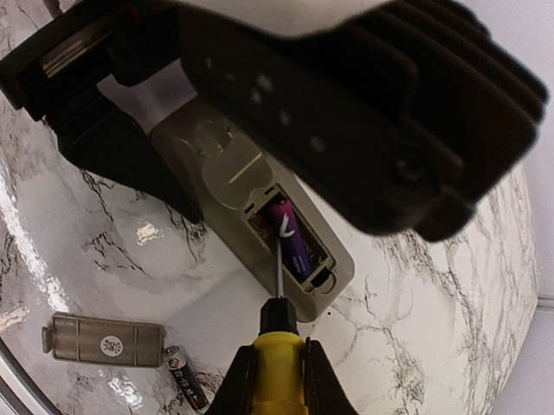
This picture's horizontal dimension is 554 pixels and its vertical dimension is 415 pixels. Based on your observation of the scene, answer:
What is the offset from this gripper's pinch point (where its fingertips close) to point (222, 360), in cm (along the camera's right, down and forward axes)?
(-2.9, 3.3, 5.2)

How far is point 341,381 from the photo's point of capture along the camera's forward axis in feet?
0.605

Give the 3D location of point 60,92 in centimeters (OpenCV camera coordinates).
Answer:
(-5.7, -3.0, 6.3)

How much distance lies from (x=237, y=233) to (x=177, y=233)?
1.22 inches

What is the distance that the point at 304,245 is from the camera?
5.98 inches

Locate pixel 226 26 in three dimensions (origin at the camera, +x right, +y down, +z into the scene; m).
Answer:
(-0.005, -0.020, 0.028)

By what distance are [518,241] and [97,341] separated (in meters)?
0.594

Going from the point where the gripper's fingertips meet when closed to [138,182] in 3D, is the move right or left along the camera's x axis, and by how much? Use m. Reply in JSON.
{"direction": "left", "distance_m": 0.045}

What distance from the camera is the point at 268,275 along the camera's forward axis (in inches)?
5.79

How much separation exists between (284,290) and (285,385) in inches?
2.99

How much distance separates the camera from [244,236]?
13.7 cm

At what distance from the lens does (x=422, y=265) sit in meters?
0.235

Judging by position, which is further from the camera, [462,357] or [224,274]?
[462,357]

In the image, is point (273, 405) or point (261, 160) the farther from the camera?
point (261, 160)

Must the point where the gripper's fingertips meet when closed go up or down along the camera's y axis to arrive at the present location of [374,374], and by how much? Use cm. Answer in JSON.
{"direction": "down", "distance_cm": 8.3}

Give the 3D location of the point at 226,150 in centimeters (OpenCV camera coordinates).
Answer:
(-1.9, -2.4, 12.9)

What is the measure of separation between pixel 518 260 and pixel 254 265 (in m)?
0.518

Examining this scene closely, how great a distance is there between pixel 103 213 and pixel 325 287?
121mm

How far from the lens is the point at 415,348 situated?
0.228 meters

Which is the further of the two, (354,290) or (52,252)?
(354,290)

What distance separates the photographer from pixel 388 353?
20.9cm

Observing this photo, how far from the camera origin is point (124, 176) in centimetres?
8.4

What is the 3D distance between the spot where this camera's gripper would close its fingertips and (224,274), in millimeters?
65

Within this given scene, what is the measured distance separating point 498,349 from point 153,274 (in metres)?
0.516

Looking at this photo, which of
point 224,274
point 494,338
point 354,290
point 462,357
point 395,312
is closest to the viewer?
point 224,274

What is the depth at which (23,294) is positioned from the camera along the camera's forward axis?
10.2 cm

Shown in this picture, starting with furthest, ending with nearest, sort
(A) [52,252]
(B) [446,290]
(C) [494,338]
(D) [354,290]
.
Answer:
(C) [494,338] → (B) [446,290] → (D) [354,290] → (A) [52,252]
